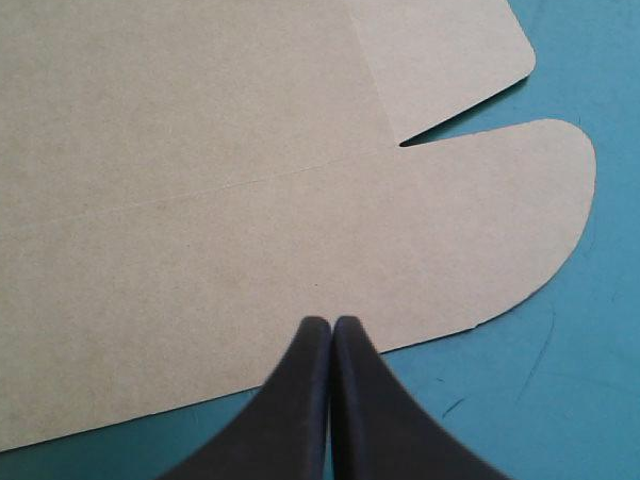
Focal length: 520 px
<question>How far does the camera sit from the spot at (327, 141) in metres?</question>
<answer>0.280</answer>
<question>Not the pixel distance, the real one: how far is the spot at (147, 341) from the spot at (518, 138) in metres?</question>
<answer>0.212</answer>
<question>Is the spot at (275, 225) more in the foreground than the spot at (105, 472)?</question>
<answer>No.</answer>
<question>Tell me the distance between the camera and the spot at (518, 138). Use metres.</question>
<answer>0.281</answer>
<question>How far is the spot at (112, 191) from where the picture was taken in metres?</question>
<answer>0.266</answer>
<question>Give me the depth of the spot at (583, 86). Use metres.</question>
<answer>0.297</answer>
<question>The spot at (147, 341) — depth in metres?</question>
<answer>0.235</answer>
